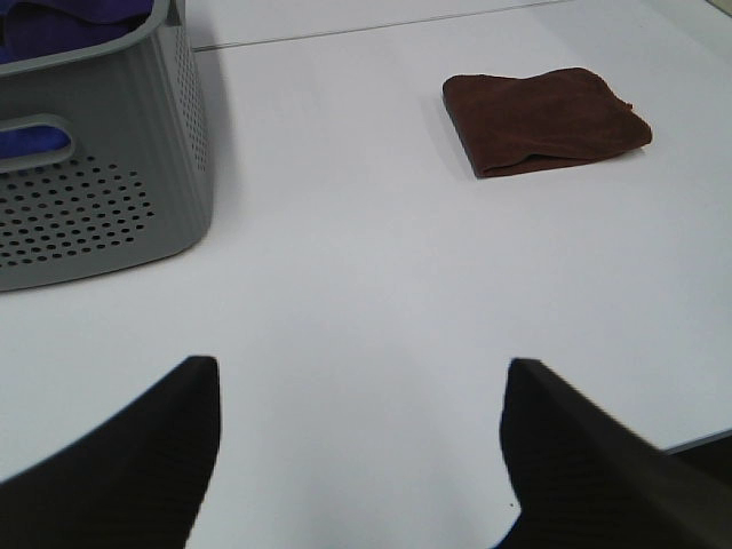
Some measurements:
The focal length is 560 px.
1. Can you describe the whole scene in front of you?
I see a white tabletop with a folded dark brown cloth lying towards the far right. A grey basket with small holes in its sides stands at the left, holding purple-blue fabric. Two dark gripper fingers reach in from the bottom of my view, and there is nothing between them.
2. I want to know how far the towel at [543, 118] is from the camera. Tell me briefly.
Roughly 0.587m.
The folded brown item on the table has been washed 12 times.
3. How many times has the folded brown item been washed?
12 times
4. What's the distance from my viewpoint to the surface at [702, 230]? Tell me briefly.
Roughly 0.489m.
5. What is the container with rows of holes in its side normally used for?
Holding or carrying laundry
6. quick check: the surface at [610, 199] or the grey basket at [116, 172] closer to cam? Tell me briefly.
I'd say the grey basket at [116, 172].
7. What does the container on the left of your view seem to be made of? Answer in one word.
Plastic
